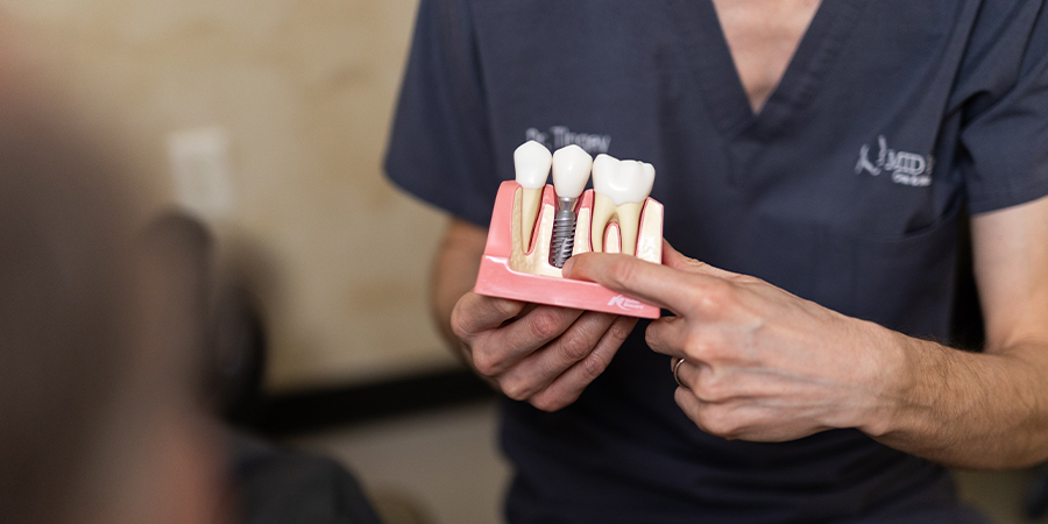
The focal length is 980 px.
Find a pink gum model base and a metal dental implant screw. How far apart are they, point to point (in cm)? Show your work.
Pink gum model base: at (549, 283), depth ≈ 50.8 cm
Metal dental implant screw: at (563, 232), depth ≈ 54.4 cm
Offset in the image plane ≈ 2.9 cm
Depth offset = 54.4 − 50.8 = 3.6 cm
Distance = √(offset in the image plane² + depth offset²) = √(2.9² + 3.6²) = 4.6 cm
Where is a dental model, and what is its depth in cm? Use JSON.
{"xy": [568, 228], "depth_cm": 54.4}
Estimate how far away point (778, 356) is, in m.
0.473
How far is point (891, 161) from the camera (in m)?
0.632
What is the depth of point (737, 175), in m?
0.649
